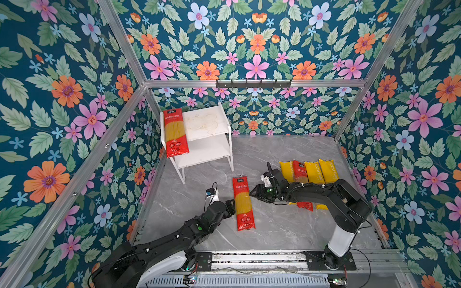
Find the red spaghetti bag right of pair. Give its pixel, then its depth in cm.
(176, 141), 72.1 cm
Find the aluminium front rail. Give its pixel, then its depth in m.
(296, 261), 0.764 m
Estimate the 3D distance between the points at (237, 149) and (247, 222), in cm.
47.9
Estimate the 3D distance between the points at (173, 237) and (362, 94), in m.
1.137
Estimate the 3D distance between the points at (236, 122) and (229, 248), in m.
0.747
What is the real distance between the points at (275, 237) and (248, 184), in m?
0.301
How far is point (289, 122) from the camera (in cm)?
118.4
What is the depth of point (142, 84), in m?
0.935
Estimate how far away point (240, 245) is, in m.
0.809
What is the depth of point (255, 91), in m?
1.004
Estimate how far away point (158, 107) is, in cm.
108.3
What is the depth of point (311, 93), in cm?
101.3
